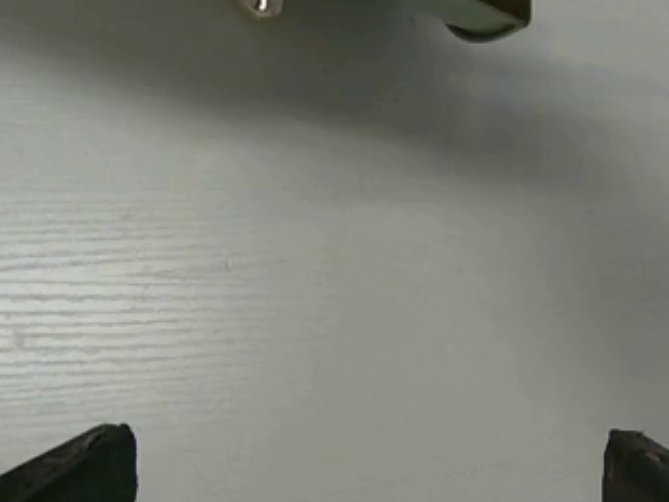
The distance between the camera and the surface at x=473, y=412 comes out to 42.1 centimetres.
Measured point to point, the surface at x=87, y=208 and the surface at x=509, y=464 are 23.5 centimetres apart.
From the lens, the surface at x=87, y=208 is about 37.0 centimetres away.
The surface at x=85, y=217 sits 36.8 centimetres from the camera.
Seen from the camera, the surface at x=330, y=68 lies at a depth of 45.0 centimetres.
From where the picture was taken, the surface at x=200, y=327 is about 37.4 centimetres away.
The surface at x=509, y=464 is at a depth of 42.0 centimetres.
